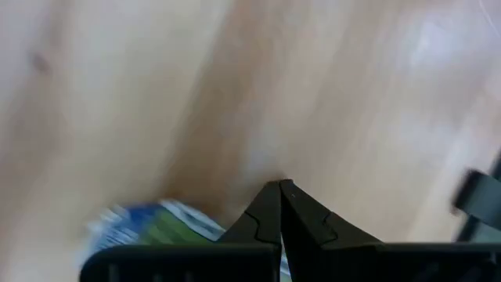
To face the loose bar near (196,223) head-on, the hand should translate three centimetres to the left and zero centimetres down.
